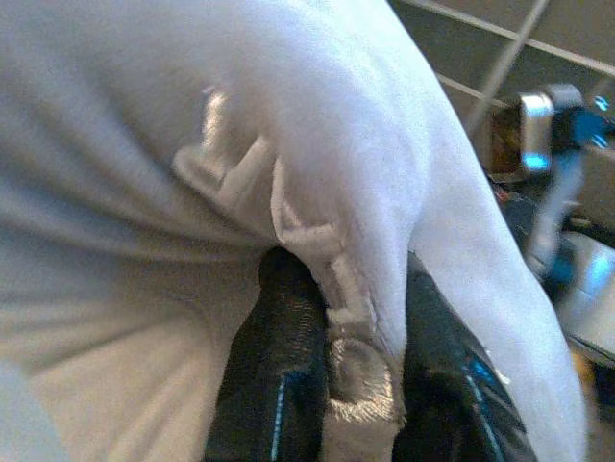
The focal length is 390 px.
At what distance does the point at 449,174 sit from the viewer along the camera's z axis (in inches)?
3.98

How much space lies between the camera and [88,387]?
10.9 cm

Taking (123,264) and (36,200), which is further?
(123,264)

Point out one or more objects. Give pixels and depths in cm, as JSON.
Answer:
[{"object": "fabric", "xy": [360, 384], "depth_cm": 6.2}]

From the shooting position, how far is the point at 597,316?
0.20 meters

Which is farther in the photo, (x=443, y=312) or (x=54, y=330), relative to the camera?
(x=54, y=330)

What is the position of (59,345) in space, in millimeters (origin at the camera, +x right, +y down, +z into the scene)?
(-70, 31, 106)

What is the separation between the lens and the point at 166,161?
7.2 cm

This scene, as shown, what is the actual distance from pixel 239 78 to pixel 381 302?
0.04 meters

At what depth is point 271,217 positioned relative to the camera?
0.07m

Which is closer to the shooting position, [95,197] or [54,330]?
[95,197]

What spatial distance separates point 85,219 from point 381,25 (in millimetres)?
82

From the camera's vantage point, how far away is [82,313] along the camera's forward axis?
0.350ft

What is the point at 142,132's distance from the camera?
0.07 m

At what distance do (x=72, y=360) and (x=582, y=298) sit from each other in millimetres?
224

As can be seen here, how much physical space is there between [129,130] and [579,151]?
196 mm

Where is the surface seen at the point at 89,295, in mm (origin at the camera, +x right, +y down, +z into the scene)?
(-61, 18, 106)

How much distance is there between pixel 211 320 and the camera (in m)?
0.11
